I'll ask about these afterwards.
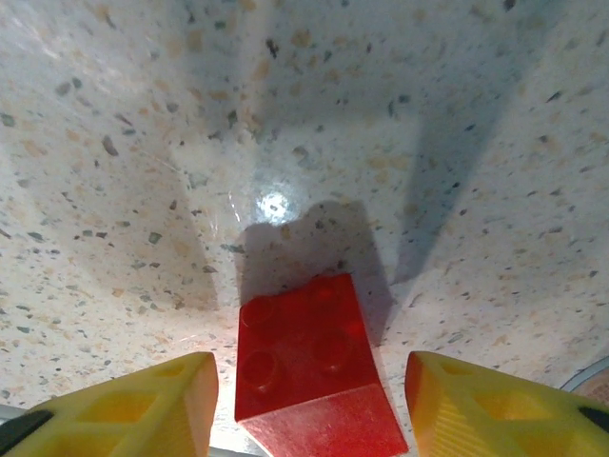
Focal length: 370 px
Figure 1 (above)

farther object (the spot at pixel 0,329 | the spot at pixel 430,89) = spot at pixel 0,329
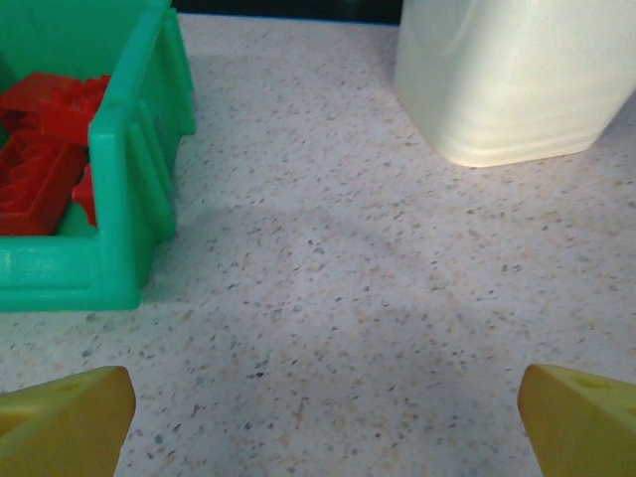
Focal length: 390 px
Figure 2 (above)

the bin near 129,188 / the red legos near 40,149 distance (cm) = 10.0
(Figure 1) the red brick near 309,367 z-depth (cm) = 8.1
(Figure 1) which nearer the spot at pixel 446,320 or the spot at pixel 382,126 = spot at pixel 382,126
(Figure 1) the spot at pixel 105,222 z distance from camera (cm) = 8.0
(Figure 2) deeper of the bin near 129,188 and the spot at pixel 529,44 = spot at pixel 529,44
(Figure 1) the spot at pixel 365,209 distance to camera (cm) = 8.5
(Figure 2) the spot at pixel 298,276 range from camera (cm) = 19.0
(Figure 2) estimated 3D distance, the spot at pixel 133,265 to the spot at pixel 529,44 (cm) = 20.3
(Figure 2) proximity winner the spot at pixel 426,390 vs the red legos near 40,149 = spot at pixel 426,390
